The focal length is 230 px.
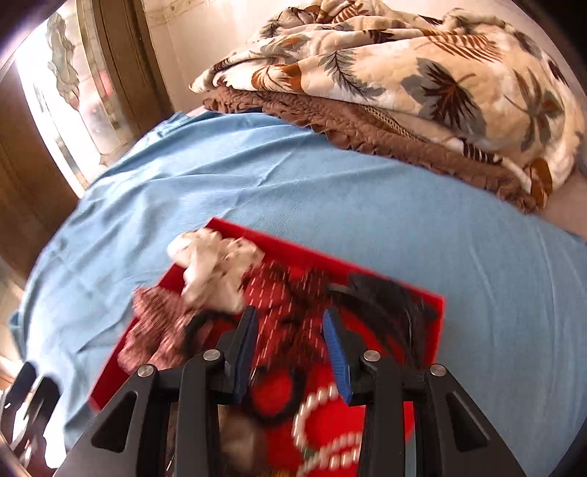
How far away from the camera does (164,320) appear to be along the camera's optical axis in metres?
0.16

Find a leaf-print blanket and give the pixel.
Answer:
[422,73]

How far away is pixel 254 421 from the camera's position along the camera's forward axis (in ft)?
0.43

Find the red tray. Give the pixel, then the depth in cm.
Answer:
(437, 305), 15.0 cm

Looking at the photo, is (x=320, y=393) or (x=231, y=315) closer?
(x=320, y=393)

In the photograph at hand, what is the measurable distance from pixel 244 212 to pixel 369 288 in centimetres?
17.7

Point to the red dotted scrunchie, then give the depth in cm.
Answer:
(286, 294), 15.7 cm

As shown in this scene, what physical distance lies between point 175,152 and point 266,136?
210 millimetres

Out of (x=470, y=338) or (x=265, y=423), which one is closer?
(x=265, y=423)

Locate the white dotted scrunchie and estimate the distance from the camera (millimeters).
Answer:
[217,268], 177 millimeters

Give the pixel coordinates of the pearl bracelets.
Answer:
[323,433]

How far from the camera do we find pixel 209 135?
1.339 feet

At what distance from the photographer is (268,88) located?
33.5 centimetres

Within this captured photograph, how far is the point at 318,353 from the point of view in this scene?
0.14 metres

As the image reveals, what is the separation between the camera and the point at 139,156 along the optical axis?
0.41 meters

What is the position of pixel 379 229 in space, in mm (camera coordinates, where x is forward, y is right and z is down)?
(240, 102, -27)

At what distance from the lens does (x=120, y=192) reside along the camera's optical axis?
1.111ft

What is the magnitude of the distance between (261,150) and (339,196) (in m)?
0.17

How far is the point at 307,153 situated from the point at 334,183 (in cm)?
9.6

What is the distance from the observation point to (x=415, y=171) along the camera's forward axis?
0.30 metres

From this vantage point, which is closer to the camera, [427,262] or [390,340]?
[390,340]

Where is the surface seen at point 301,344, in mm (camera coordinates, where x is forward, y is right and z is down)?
(144, 8, 62)
